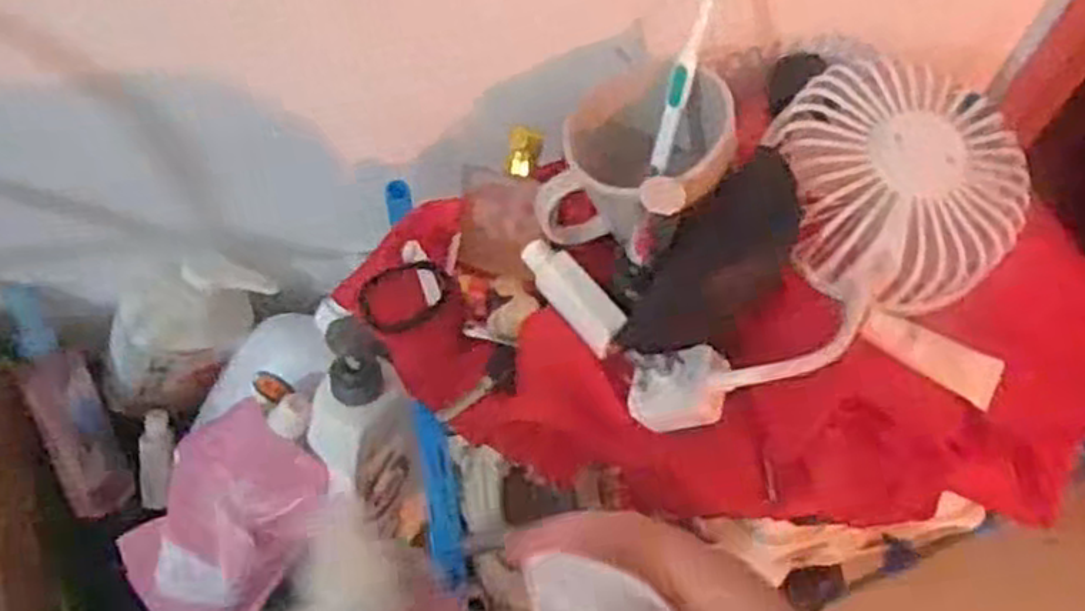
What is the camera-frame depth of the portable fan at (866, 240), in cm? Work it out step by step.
Opposite edges: (632, 363), (1003, 363)
True size across the line of sight ~ 19.9 cm
Apparent size = 1003 - 632 = 371 px
Focal length ~ 1010 px
Distance from the camera = focal length * true size / apparent size = 1010 * 19.9 / 371 = 54.2 cm
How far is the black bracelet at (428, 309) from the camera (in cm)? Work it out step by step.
Opposite edges: (361, 317), (448, 274)
True size across the line of sight ~ 5.7 cm
Apparent size = sqrt((448 - 361)**2 + (317 - 274)**2) = 97 px
Distance from the camera = focal length * true size / apparent size = 1010 * 5.7 / 97 = 59.4 cm
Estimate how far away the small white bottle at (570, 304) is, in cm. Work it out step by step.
Opposite edges: (528, 244), (613, 338)
True size across the line of sight ~ 7.1 cm
Apparent size = sqrt((613 - 528)**2 + (338 - 244)**2) = 127 px
Distance from the camera = focal length * true size / apparent size = 1010 * 7.1 / 127 = 56.5 cm
